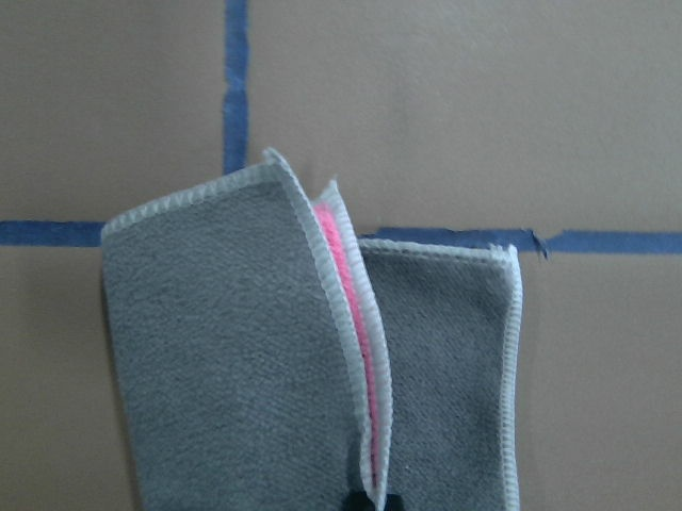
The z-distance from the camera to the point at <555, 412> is 22cm.
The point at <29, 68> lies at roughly 20cm from the camera.
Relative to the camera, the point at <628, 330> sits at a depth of 22cm.
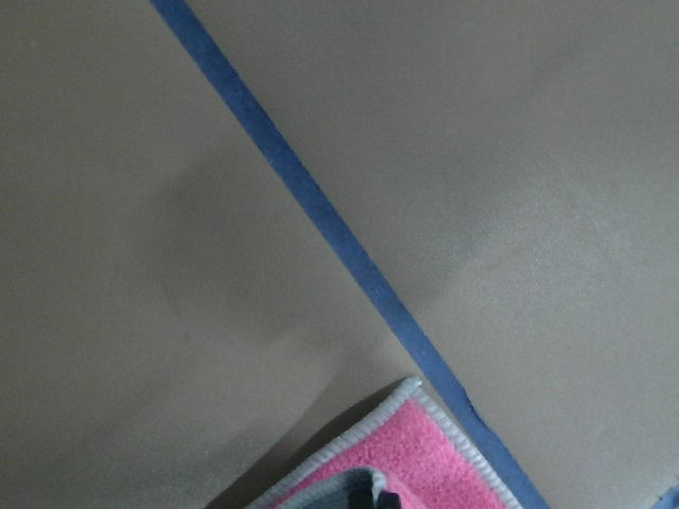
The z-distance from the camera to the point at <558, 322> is 21cm.
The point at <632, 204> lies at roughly 22cm from the camera.
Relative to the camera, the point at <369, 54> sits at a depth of 19cm.
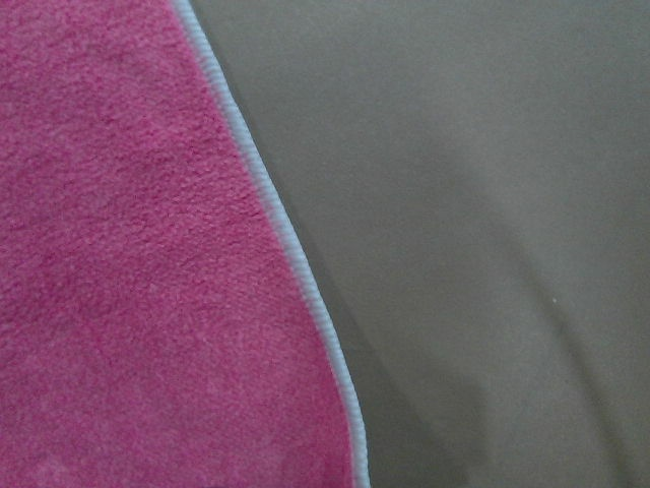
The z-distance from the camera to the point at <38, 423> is 17cm.
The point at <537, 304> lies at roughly 17cm from the camera.
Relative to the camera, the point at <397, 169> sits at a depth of 17cm.
